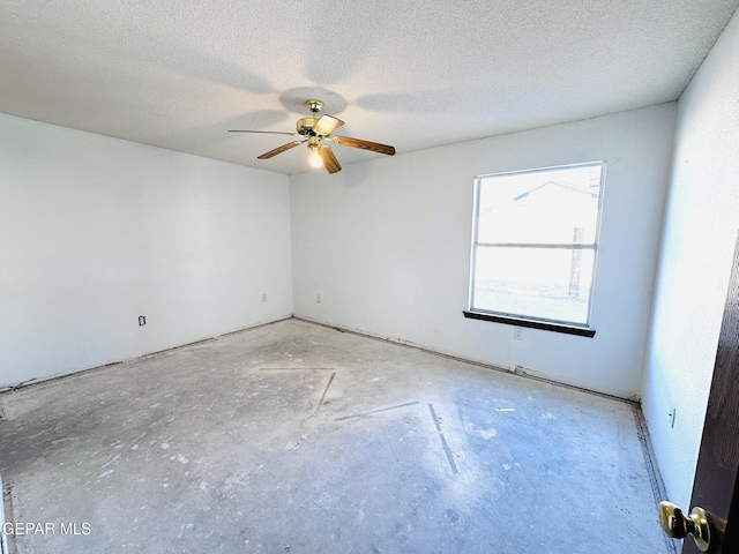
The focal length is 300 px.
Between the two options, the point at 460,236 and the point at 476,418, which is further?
the point at 460,236

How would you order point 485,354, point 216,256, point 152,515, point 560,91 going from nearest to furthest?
point 152,515 < point 560,91 < point 485,354 < point 216,256

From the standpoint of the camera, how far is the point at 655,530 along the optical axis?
56.2 inches

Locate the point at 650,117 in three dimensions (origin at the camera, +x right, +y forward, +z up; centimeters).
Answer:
(214, 231, 121)

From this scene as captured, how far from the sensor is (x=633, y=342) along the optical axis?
99.3 inches

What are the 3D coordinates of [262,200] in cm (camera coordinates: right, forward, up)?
(-161, 460, 116)

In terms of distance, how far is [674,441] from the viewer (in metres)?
1.57

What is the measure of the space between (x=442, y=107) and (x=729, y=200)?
5.73 feet

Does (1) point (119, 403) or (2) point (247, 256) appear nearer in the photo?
(1) point (119, 403)

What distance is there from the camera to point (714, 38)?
1523 mm

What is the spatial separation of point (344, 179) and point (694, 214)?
3.48 m

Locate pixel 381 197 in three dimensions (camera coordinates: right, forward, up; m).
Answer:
(0.15, 3.89, 1.01)

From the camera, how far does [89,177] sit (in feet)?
9.89

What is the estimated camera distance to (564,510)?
1539mm

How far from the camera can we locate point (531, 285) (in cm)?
303

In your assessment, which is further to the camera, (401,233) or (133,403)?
(401,233)

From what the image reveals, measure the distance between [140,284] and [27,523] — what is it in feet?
8.06

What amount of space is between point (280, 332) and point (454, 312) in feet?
8.12

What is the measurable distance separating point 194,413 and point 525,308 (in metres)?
3.11

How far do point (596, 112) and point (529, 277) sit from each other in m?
1.47

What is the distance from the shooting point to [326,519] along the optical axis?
149cm

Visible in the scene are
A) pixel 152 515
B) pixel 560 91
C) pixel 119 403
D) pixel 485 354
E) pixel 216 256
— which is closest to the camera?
pixel 152 515

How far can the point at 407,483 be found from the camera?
1708 mm
